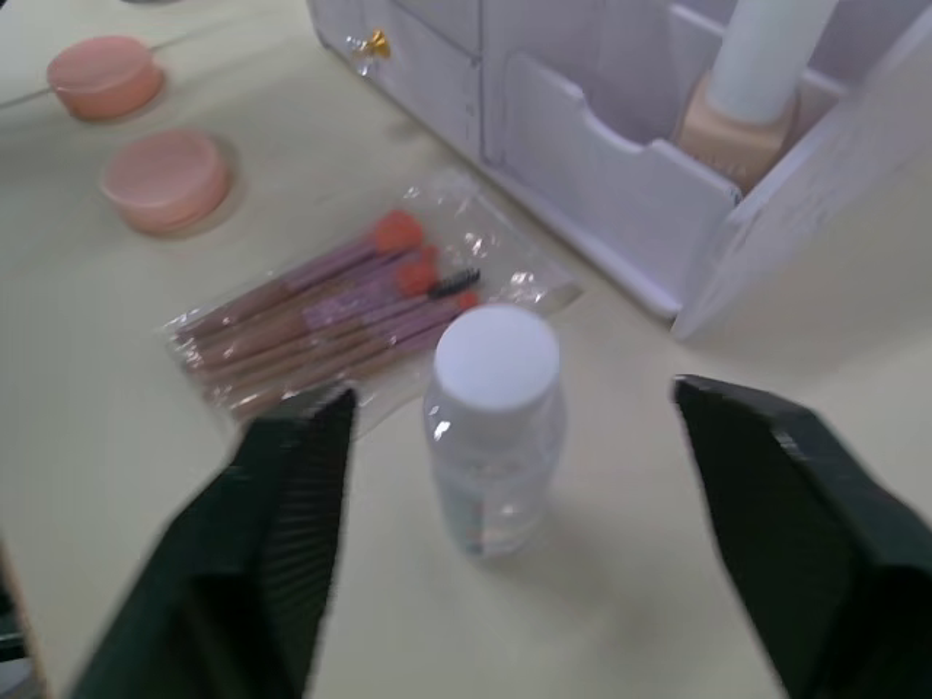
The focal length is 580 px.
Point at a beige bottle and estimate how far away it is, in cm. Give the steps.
Position in the image: (739, 117)
Edges: (716, 61), (796, 99)
Apparent size = √((796 − 716)² + (99 − 61)²) = 89 px
True size ≈ 2.6 cm
Distance = focal length × true size / apparent size = 580 × 2.6 / 89 = 16.9 cm
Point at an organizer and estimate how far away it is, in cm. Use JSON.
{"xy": [561, 95], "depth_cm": 20.6}
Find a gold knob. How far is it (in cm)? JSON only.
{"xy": [376, 47], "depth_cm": 27.0}
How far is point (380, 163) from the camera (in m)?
0.281
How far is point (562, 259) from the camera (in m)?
0.246
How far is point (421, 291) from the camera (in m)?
0.234
